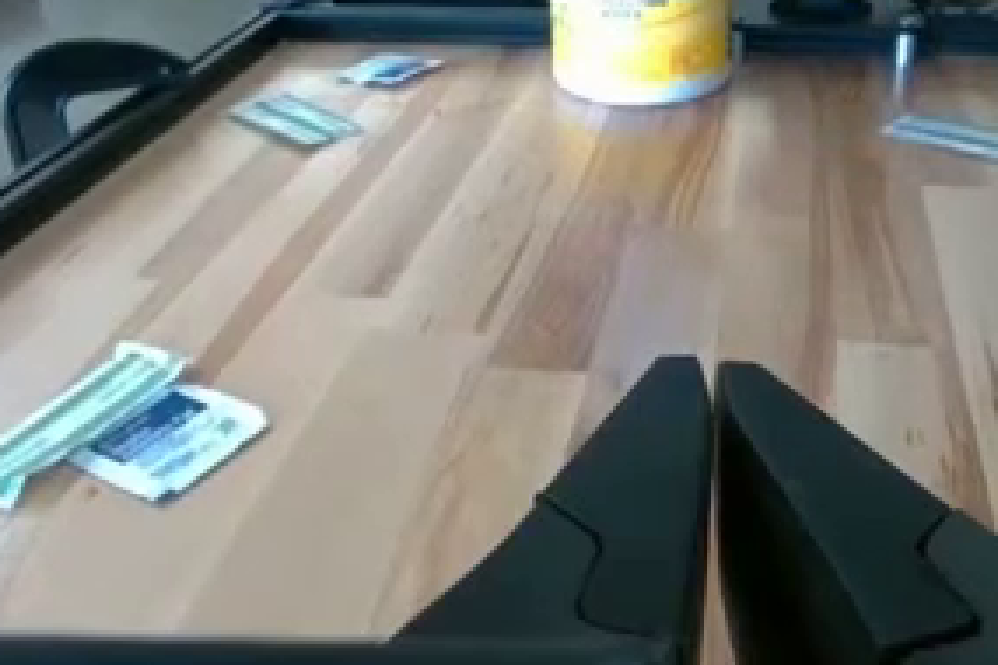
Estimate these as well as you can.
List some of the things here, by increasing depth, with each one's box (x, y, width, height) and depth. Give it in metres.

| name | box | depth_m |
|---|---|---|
| black chair | [4, 38, 182, 130] | 0.631 |
| green white packet | [228, 94, 133, 53] | 0.635 |

